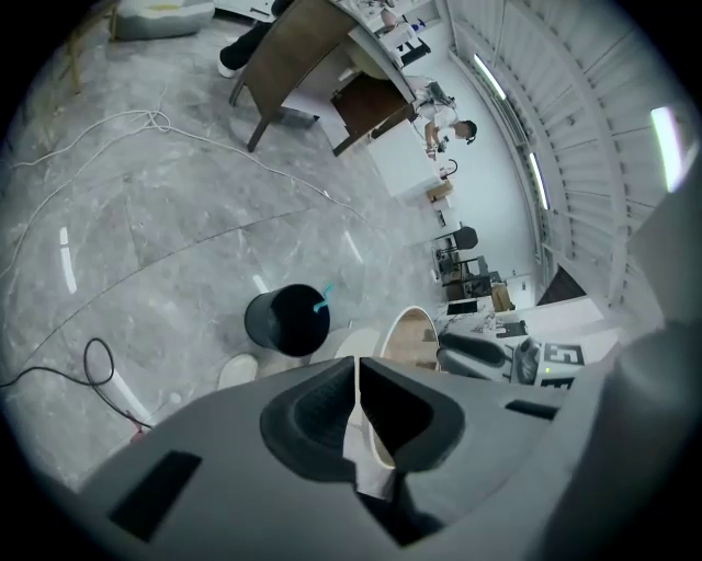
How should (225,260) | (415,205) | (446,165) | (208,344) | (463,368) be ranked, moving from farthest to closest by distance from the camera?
(415,205) > (446,165) > (225,260) > (208,344) > (463,368)

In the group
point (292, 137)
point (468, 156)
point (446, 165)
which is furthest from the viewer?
point (468, 156)

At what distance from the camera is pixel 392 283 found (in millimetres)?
1402

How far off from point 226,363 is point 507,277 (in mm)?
6199

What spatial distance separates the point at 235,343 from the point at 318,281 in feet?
1.544

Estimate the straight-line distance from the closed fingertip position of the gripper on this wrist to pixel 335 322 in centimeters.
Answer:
77.9

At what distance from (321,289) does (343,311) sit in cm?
18.9

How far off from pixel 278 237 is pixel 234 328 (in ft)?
1.395

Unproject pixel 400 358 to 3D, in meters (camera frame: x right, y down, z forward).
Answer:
(0.256, 0.425, 0.807)

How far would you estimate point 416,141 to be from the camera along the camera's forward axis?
138.1 centimetres

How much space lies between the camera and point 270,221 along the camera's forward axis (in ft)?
2.248

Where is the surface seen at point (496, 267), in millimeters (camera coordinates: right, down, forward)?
(4280, -321, 4020)

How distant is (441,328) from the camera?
211.5 centimetres

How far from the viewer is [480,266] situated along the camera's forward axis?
2.748m

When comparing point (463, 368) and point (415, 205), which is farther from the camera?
point (415, 205)

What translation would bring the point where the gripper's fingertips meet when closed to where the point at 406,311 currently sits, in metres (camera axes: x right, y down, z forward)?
(0.170, 0.056, 0.416)

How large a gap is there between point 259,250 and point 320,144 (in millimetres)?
1009

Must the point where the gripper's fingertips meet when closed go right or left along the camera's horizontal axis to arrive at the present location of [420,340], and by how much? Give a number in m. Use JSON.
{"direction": "right", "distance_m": 0.328}

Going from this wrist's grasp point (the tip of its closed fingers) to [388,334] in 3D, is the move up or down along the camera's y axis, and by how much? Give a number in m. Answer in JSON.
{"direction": "down", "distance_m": 0.097}

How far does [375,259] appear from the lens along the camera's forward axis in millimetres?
1275

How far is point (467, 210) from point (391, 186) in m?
3.441

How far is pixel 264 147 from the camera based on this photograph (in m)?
0.698

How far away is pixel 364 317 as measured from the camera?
41.28 inches

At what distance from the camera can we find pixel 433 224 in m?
3.438

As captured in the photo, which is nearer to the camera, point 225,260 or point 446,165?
point 225,260

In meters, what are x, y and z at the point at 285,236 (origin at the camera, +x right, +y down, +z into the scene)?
(-0.313, -0.201, 0.737)

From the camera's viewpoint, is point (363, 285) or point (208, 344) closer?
point (208, 344)
